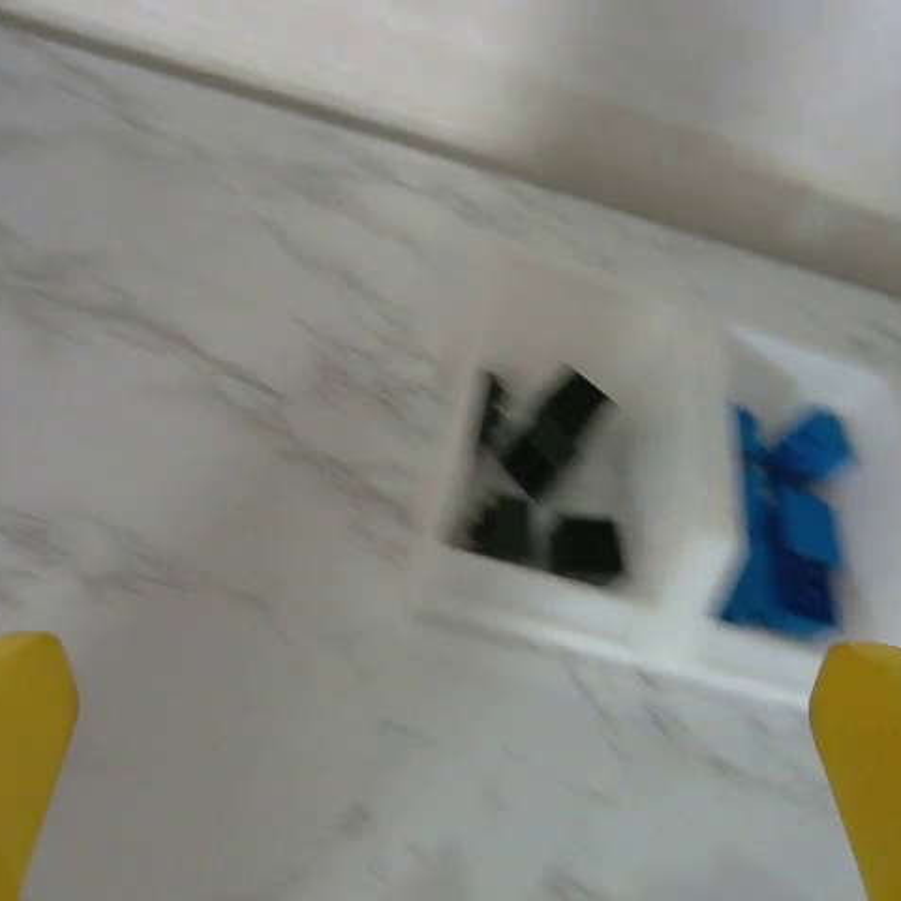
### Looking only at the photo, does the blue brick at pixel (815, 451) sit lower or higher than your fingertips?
higher

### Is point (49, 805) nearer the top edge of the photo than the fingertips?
no

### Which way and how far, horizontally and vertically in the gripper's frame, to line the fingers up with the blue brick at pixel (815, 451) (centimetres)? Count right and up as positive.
[20.2, -12.6]

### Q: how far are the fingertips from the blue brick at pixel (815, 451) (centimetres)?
36.8

